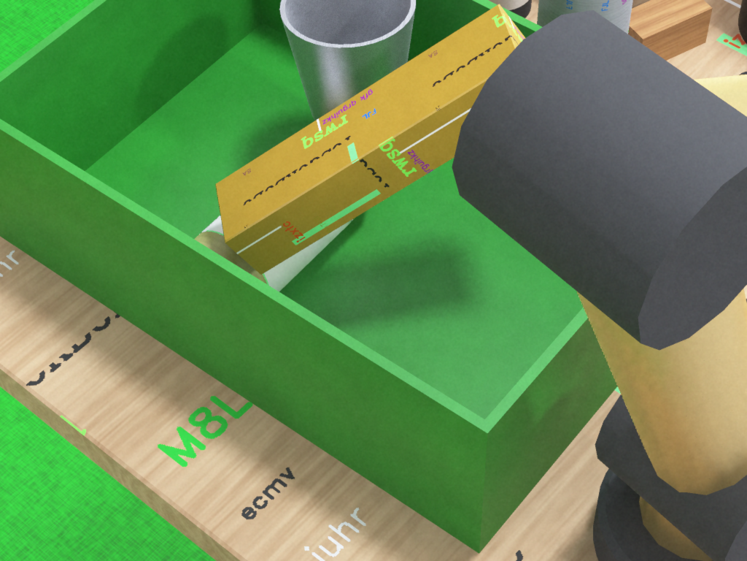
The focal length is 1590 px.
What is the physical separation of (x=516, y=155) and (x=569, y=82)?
29 millimetres

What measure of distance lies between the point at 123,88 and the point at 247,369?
240mm

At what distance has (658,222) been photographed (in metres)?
0.495

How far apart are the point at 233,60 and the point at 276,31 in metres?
0.042

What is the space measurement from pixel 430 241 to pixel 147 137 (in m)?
0.211

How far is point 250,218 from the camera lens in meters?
0.895

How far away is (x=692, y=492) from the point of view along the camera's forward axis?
0.774 metres

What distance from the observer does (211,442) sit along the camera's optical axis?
928 mm

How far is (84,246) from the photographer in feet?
3.130

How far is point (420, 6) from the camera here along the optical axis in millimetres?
1022

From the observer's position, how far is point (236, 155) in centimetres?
106.7

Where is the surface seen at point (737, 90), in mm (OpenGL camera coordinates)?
(128, 67, -562)

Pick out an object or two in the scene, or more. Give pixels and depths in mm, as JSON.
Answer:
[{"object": "block", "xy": [670, 25], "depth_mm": 1096}]

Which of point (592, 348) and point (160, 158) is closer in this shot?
point (592, 348)

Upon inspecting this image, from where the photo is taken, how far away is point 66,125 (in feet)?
3.345

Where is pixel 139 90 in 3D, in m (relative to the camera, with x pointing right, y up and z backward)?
(-0.156, 0.127, -1.067)

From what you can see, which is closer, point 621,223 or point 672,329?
point 621,223

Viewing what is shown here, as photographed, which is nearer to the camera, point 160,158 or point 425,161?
point 425,161
